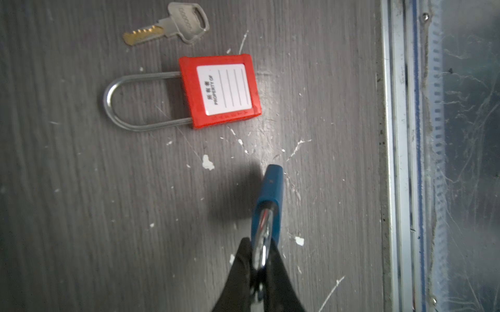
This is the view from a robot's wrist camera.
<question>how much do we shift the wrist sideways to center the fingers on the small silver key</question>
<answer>Left 0.045 m.</answer>
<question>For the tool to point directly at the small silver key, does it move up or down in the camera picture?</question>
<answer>Up.</answer>
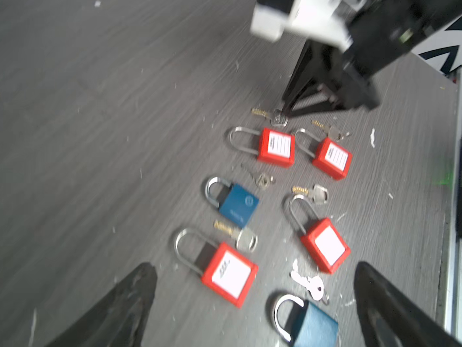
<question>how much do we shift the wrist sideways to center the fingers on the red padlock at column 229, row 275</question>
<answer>Left 0.020 m.</answer>
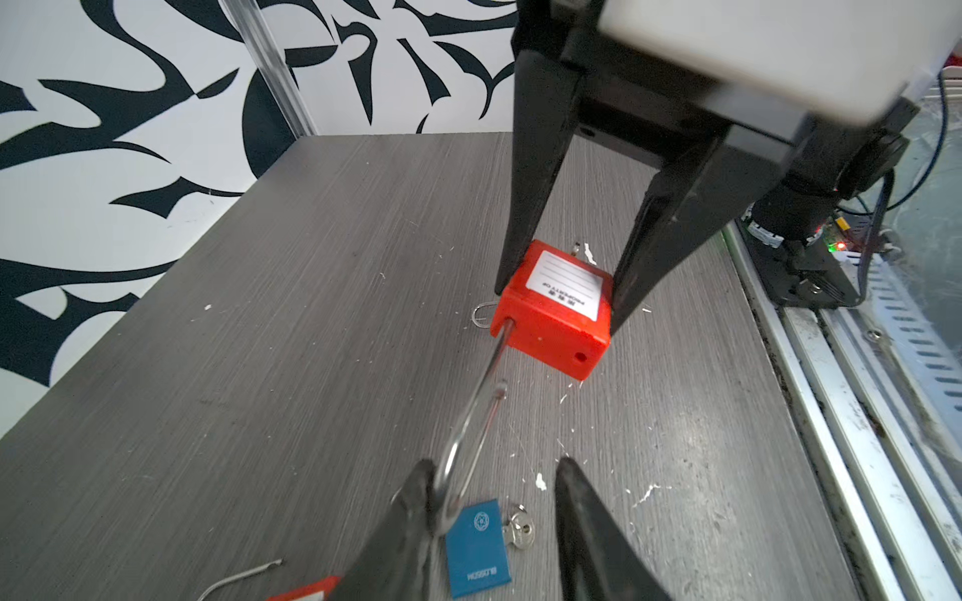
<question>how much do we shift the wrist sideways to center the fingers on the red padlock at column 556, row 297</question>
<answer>Right 0.024 m.</answer>
